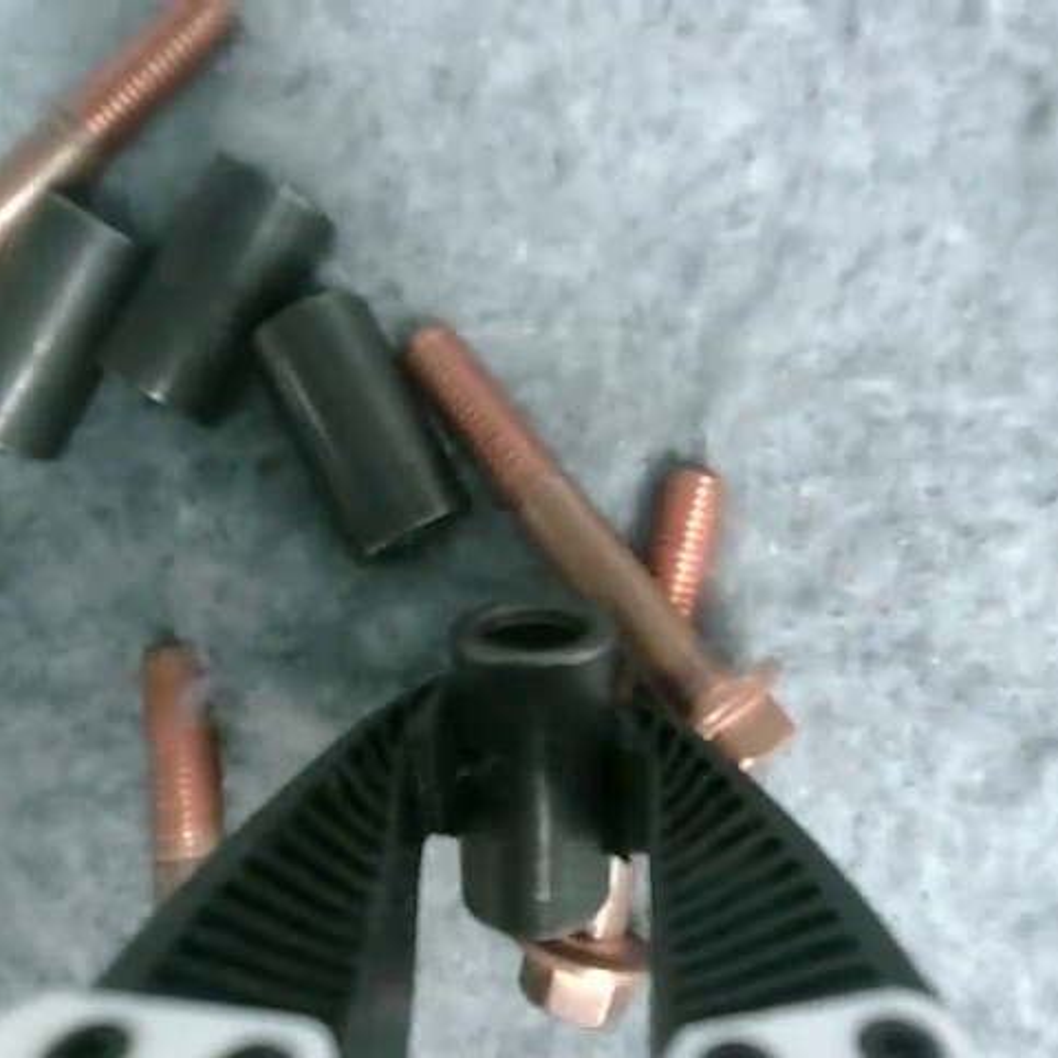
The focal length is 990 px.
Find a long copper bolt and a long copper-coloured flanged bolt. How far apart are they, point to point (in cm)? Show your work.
Long copper bolt: at (188, 787), depth ≈ 13.9 cm
Long copper-coloured flanged bolt: at (730, 710), depth ≈ 12.5 cm
Difference in the image plane ≈ 7.5 cm
Depth difference = 13.9 - 12.5 = 1.4 cm
Straight-line distance = √(difference in the image plane² + depth difference²) = √(7.5² + 1.4²) = 7.6 cm
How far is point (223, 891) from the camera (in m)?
0.087
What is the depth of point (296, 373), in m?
0.131
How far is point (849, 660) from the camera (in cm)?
13.9
